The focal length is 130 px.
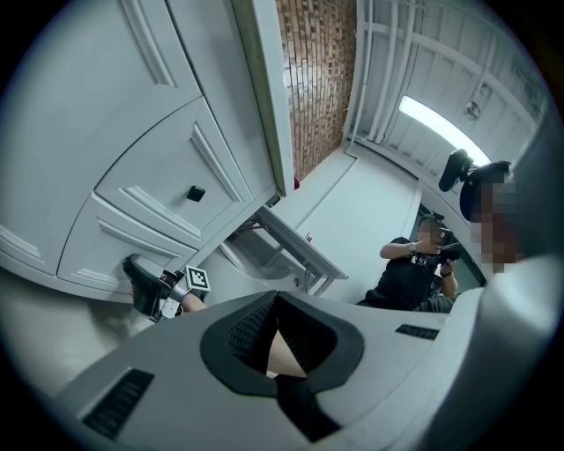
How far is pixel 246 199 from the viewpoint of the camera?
0.37 meters

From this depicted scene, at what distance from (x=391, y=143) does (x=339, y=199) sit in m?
1.25

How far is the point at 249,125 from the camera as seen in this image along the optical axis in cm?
23.2

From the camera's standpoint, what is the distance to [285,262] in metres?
0.99

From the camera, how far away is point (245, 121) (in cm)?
22.0

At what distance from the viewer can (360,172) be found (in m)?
1.54

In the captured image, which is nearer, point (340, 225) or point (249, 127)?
point (249, 127)

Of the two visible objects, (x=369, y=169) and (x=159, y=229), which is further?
(x=369, y=169)

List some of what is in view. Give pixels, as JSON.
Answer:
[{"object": "person", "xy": [412, 273]}]

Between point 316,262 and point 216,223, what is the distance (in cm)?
44.5

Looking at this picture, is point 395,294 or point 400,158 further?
point 400,158

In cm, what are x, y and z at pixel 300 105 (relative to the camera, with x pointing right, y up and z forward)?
(13.1, 83.3, 76.2)

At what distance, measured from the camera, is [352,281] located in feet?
3.54

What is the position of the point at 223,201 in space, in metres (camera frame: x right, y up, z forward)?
(-0.152, 0.055, 0.324)

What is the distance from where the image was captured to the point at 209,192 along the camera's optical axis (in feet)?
0.92

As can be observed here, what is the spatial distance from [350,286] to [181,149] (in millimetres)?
1379

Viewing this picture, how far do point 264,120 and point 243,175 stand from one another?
13.6 centimetres

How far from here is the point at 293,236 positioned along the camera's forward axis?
577 mm
